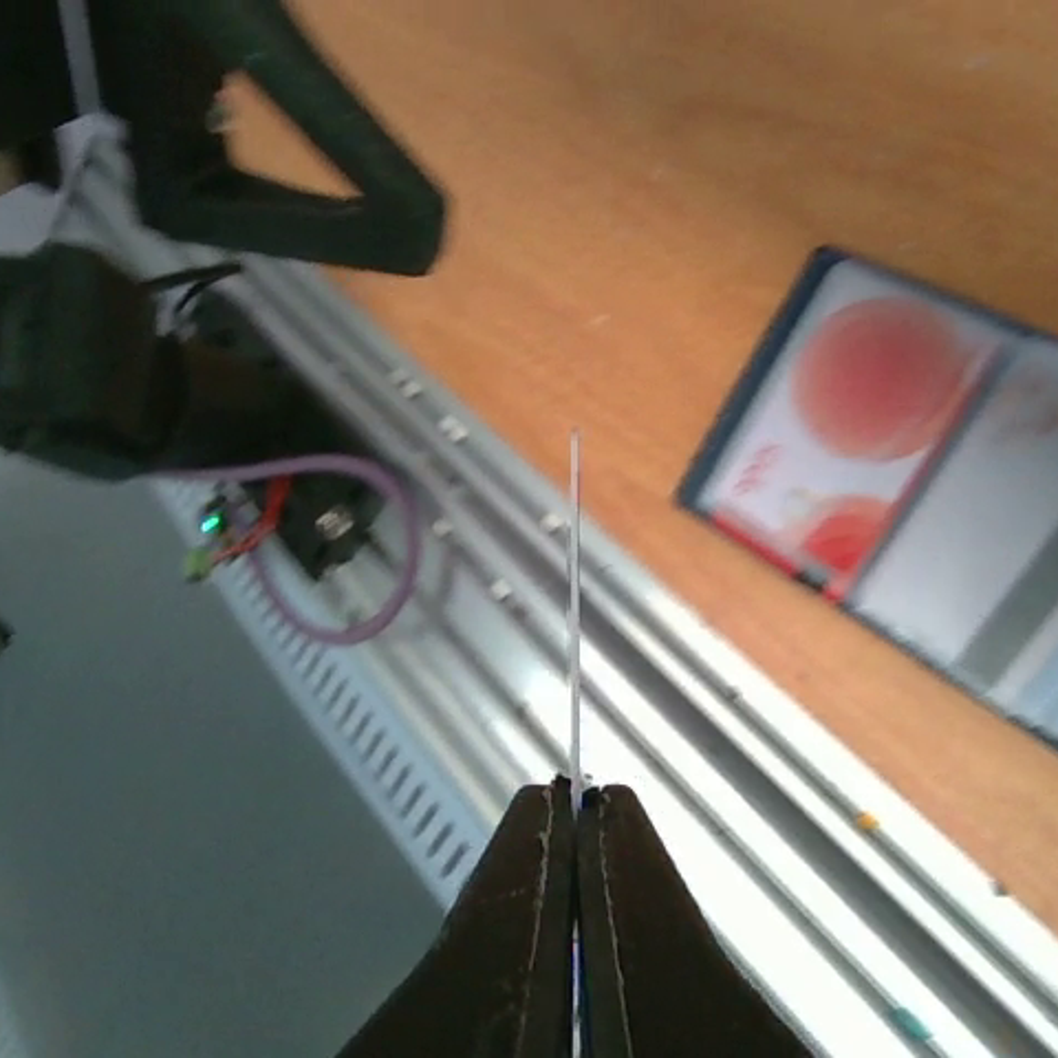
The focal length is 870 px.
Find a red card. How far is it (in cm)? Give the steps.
Location: (862, 422)
Edges: (773, 555), (920, 293)
Size in pixels = √((920 - 773)² + (555 - 293)²) = 300 px
Actual size ≈ 9.4 cm
Distance = focal length × actual size / size in pixels = 870 × 9.4 / 300 = 27.3 cm
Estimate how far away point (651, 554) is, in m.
0.325
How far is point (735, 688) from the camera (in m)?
0.304
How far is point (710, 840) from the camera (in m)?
0.302
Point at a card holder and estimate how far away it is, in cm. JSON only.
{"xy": [995, 532], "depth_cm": 24.8}
